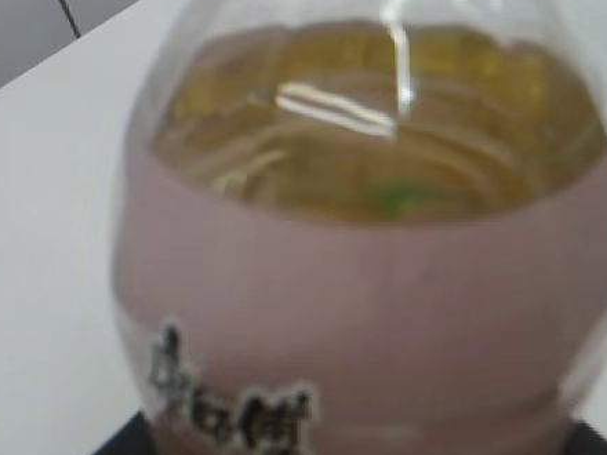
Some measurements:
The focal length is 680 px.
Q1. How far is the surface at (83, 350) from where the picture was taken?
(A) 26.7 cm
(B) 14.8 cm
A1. A

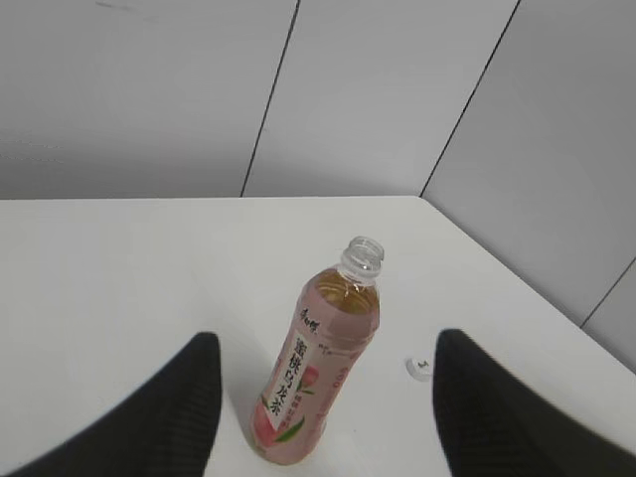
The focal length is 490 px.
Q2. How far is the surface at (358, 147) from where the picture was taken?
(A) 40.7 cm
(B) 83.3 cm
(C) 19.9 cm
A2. B

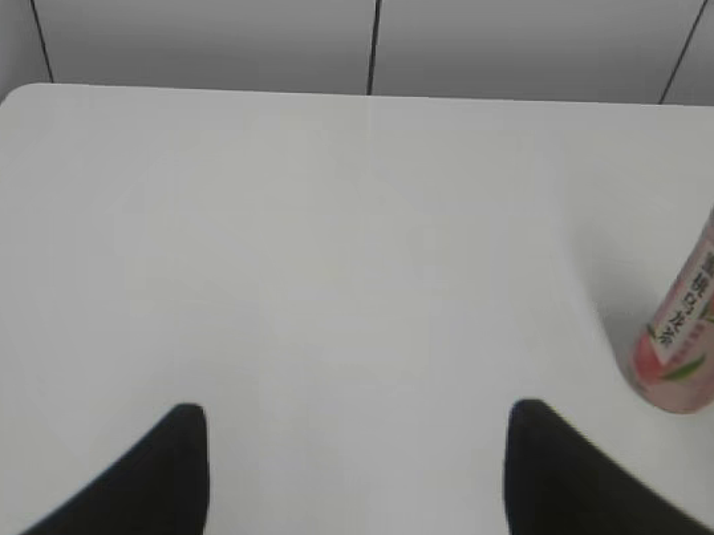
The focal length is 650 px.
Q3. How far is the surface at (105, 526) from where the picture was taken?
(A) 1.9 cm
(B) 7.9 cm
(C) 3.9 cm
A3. B

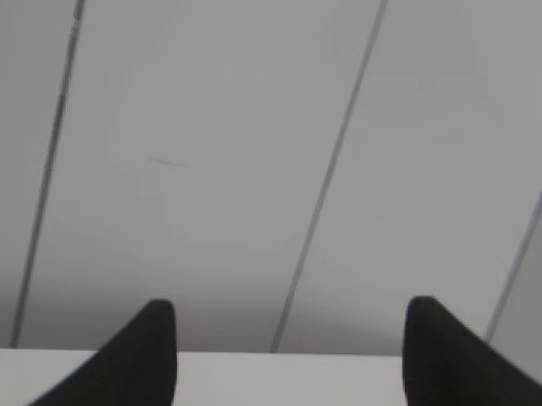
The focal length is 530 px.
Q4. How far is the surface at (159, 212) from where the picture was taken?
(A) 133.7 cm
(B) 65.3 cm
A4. B

